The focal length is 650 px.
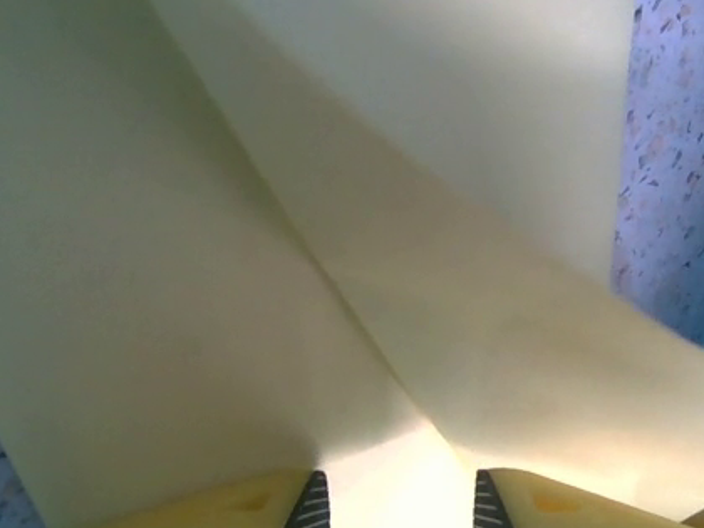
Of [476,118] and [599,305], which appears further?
[599,305]

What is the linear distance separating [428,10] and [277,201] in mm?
29

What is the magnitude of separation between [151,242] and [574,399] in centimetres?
7.8

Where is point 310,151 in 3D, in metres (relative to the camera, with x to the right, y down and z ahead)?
(-0.005, -0.013, 0.074)

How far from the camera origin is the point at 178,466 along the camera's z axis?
0.259 feet

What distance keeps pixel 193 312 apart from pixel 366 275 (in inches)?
0.91

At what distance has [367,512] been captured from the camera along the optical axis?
10.3 centimetres

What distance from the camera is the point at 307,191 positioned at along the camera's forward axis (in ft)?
0.249

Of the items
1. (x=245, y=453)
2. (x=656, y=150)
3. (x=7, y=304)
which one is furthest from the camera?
(x=656, y=150)

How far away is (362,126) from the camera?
77 millimetres

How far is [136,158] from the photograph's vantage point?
6.4 centimetres

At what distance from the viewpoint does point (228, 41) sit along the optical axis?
6.4 centimetres

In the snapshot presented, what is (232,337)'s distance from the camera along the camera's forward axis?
7.7 cm

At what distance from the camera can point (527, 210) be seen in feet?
0.325

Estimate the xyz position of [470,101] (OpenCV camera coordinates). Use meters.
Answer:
(0.016, -0.021, 0.085)

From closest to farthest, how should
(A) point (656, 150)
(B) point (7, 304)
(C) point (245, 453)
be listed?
(B) point (7, 304) → (C) point (245, 453) → (A) point (656, 150)

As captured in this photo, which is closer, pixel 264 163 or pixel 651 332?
pixel 264 163

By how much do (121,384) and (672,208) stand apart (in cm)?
10.5

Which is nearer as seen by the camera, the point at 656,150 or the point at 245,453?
the point at 245,453

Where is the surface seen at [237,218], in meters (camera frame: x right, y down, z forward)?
(-0.012, -0.005, 0.072)

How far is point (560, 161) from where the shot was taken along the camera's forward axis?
0.099m

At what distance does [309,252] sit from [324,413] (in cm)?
2.4

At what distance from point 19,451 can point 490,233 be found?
65mm
